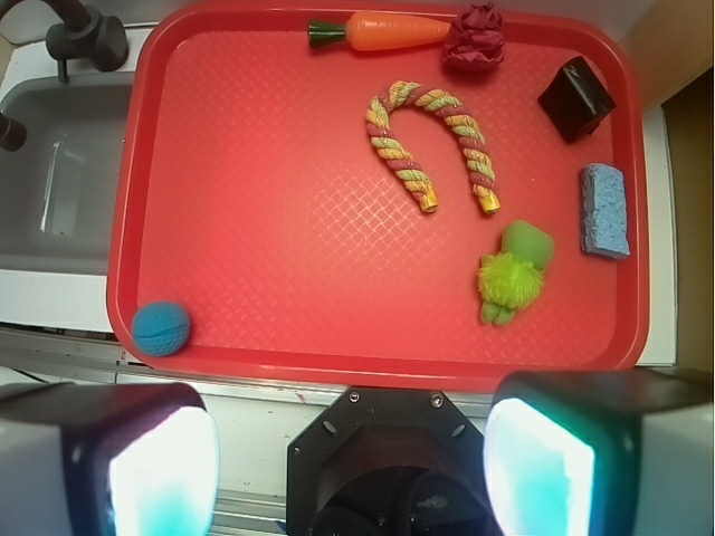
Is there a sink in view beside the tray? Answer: Yes, part of a grey sink is visible to the left of the tray.
Please work out how wide the lavender-blue oblong block @ (x=604, y=209) is. Answer: 1.2 inches
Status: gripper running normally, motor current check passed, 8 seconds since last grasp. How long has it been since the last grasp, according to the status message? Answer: 8 seconds
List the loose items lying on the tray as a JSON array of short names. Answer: ["toy carrot", "crumpled dark red ball", "twisted multicoloured rope", "black block", "light blue block", "green fuzzy toy", "blue ball"]
Find the true width of the small matte black rectangular box @ (x=577, y=98). Answer: 1.8 inches
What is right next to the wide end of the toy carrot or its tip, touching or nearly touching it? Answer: A crumpled dark red ball is next to the tip of the carrot.
